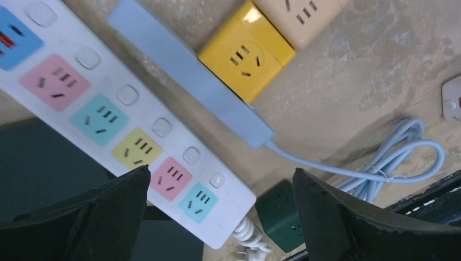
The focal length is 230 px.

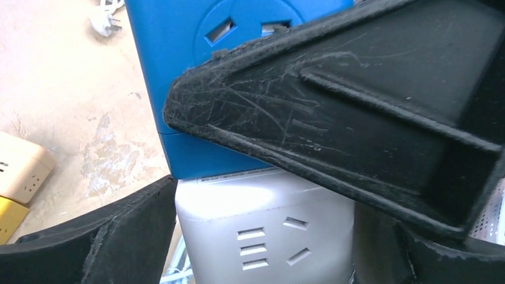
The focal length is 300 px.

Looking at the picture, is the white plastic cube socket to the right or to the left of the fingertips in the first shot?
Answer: right
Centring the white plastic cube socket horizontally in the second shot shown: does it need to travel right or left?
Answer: right
